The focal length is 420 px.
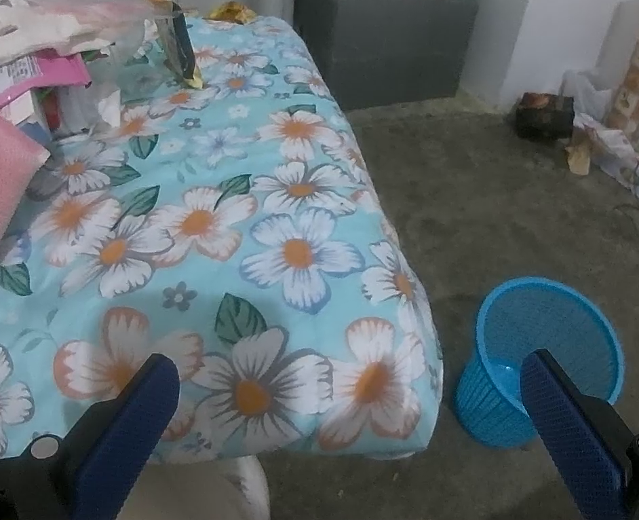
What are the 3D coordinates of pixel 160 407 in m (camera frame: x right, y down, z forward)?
(-0.039, 0.035, 0.092)

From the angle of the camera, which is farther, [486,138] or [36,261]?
[486,138]

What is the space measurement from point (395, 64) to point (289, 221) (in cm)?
120.1

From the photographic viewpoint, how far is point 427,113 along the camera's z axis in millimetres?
1363

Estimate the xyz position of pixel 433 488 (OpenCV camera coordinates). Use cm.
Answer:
(17.5, 36.7, 58.4)

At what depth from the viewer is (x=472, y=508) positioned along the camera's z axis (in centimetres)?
55.9

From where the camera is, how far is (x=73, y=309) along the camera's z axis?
0.658ft

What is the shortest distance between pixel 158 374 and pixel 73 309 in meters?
0.145

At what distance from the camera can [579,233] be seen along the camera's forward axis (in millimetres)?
1026

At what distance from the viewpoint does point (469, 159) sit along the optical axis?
1.200 metres

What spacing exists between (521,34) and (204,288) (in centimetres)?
148.8

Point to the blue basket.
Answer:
[550,322]

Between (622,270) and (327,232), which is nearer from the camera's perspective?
(327,232)

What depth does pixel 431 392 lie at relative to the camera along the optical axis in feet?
0.632

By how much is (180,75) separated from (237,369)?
0.998 ft

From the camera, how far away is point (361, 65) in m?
1.200

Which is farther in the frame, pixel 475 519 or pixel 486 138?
pixel 486 138

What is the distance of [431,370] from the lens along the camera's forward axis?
0.200 m
